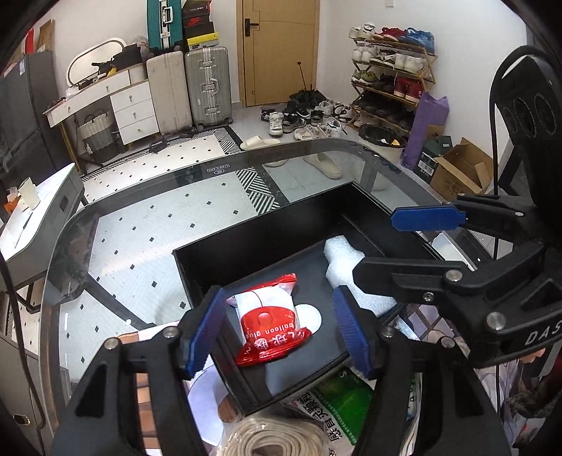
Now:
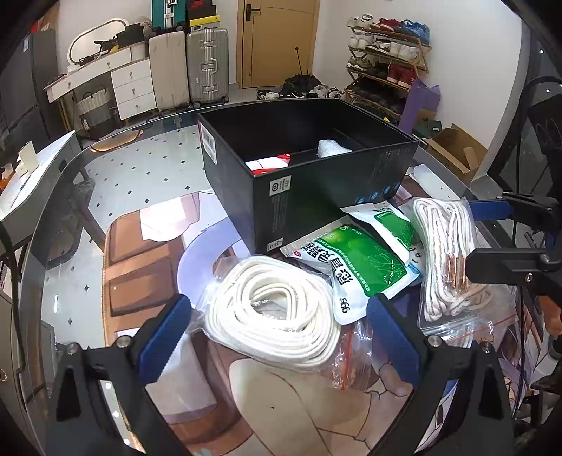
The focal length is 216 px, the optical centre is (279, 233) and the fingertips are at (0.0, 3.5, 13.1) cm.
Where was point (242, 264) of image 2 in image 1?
[243, 426]
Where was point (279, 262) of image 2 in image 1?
[276, 422]
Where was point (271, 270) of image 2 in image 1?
[270, 430]
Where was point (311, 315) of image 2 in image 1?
out of view
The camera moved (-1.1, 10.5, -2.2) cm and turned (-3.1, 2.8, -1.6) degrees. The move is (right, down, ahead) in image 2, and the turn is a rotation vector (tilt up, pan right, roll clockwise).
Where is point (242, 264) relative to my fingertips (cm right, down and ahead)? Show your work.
Match in image 1: (243, 426)
Lens distortion: too large to triangulate
Depth by eye ~ 12.9 cm
Right of the camera = (x - centre x) * depth / focal length = (242 - 279) * 12.9 / 216 = -2.2 cm
Down from the camera = (y - centre y) * depth / focal length = (264 - 233) * 12.9 / 216 = 1.9 cm
Offset = (right, down, depth) - fingertips = (-2.2, 1.9, 12.9) - (0.0, 3.5, 13.1) = (-2.2, -1.6, -0.2) cm
Is that point where the fingertips would close? maybe
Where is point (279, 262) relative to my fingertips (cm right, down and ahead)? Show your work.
Match in image 1: (276, 422)
Lens distortion: too large to triangulate
Depth by eye ~ 13.3 cm
Right of the camera = (x - centre x) * depth / focal length = (279 - 279) * 13.3 / 216 = 0.0 cm
Down from the camera = (y - centre y) * depth / focal length = (262 - 233) * 13.3 / 216 = 1.8 cm
Offset = (right, down, depth) - fingertips = (0.0, 1.8, 13.3) - (0.0, 3.5, 13.1) = (0.0, -1.7, 0.2) cm
Is that point where the fingertips would close? maybe
